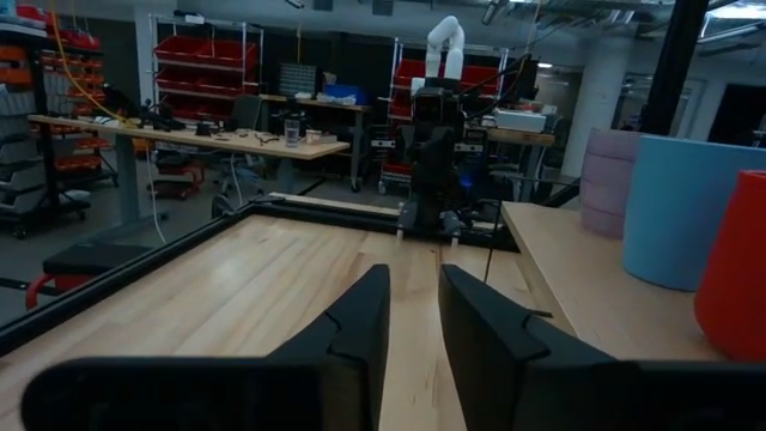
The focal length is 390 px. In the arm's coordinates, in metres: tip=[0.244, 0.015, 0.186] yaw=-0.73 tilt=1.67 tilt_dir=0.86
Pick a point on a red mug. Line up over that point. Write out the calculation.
Red mug: pixel (736, 269)
Where the gripper would land: below the image
Error right in the image ≈ 0.164 m
Error up in the image ≈ 0.075 m
Image right, in the arm's axes = (cos(yaw), sin(yaw)) = (cos(-0.73), sin(-0.73)) = (0.745, -0.667)
Image up, in the arm's axes = (-sin(yaw), cos(yaw)) = (0.667, 0.745)
Move = error right × image right + error up × image up = 0.164 × (0.745, -0.667) + 0.075 × (0.667, 0.745) = (0.172, -0.054) m
Target = tip + move = (0.244, 0.015) + (0.172, -0.054) = (0.416, -0.039) m
Distance to move = √(0.172² + (-0.054)²) = 0.180 m
Lined up already (within 0.02 m)? 0.180 ≥ 0.02, so no
